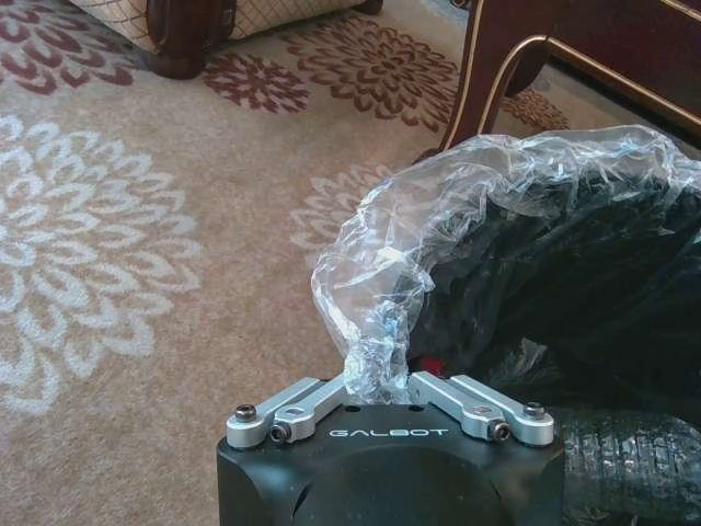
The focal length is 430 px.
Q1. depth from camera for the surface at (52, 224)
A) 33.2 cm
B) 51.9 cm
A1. B)

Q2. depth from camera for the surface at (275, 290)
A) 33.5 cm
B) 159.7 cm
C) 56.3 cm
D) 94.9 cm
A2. C)

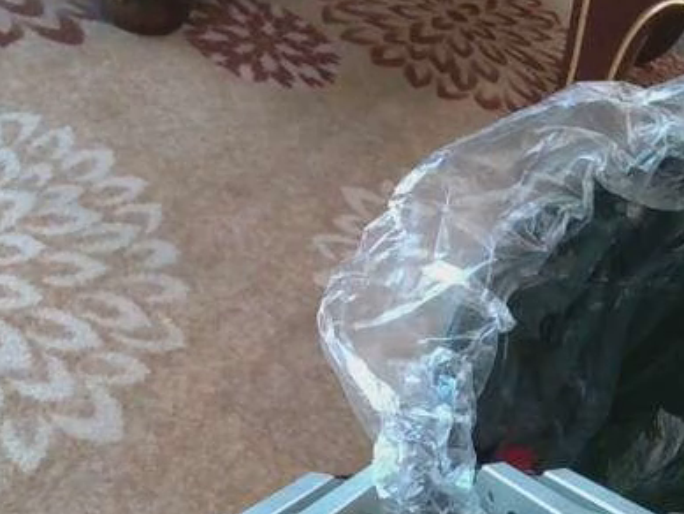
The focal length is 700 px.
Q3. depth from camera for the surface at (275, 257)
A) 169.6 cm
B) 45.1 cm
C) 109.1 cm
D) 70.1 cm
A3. D)

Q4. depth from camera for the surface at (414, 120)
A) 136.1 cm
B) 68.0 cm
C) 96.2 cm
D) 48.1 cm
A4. C)

